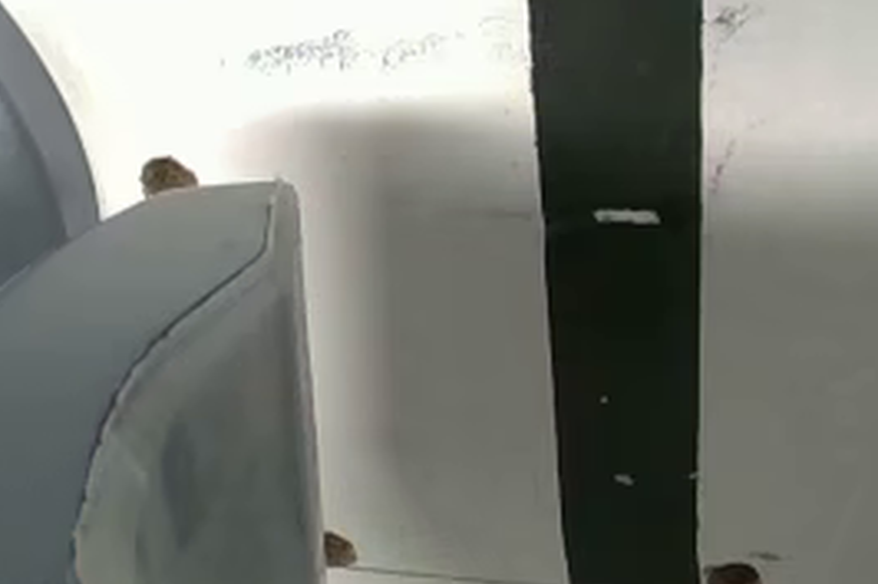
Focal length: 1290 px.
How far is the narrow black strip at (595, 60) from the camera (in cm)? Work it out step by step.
True size ≈ 2.0 cm
Opposite edges: (533, 63), (701, 57)
Size in the image = √((701 - 533)² + (63 - 57)²) = 168 px
Distance from the camera = focal length · true size / size in the image = 1290 · 2.0 / 168 = 15.4 cm
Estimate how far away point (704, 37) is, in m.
0.150
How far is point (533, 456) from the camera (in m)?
0.192
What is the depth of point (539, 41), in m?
0.156
